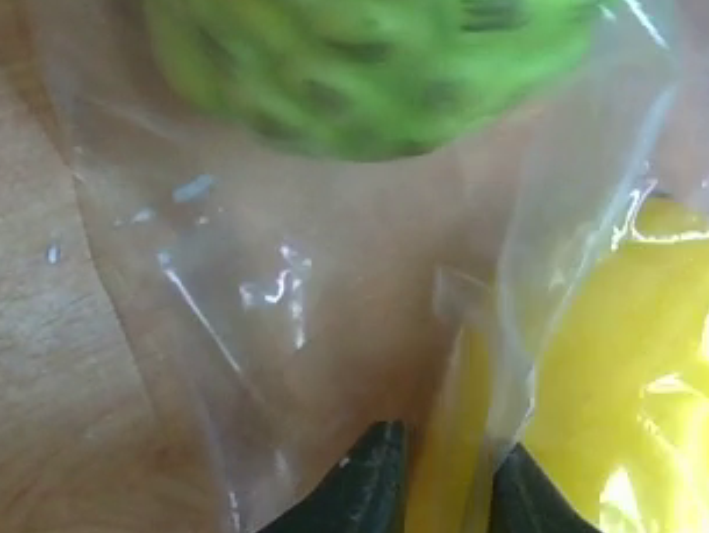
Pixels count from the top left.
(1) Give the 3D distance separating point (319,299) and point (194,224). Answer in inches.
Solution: 1.1in
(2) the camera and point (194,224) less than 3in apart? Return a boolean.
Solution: false
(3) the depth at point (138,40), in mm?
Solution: 153mm
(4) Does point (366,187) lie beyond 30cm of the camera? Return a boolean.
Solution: false
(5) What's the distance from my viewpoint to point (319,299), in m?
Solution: 0.173m
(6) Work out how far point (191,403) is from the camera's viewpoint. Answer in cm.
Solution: 15.7cm
